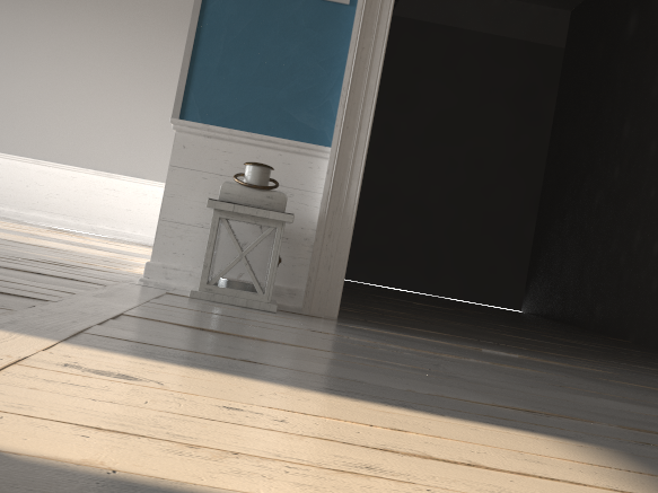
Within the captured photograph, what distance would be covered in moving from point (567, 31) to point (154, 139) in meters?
4.18

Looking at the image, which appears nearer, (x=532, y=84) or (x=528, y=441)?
(x=528, y=441)

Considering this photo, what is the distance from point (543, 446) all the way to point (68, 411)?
0.71 m

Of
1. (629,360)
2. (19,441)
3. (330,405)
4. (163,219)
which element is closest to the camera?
(19,441)

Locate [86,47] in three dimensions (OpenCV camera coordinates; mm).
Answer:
(-2329, -1906, 9479)

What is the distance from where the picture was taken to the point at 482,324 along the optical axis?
525 centimetres

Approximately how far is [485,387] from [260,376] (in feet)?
2.16

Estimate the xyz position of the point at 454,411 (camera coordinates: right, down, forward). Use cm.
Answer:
(21, 27, 169)

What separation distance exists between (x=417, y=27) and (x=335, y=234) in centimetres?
649

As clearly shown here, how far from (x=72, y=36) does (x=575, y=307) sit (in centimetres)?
528

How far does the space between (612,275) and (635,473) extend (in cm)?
612

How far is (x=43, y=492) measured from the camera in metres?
0.79

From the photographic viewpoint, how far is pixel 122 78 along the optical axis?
9.51 meters

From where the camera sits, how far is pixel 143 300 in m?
2.77

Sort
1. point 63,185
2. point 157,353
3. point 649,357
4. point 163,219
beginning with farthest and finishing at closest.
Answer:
point 63,185
point 649,357
point 163,219
point 157,353

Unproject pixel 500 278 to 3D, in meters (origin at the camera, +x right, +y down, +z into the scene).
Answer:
(1.66, 0.30, 9.71)

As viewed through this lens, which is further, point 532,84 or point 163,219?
point 532,84

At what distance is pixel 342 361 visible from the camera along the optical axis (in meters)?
2.16

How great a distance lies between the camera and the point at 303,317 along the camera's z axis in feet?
10.8

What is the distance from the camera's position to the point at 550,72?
9731 millimetres

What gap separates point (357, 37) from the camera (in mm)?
3555

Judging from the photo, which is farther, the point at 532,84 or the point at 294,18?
the point at 532,84

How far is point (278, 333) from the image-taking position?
256 cm
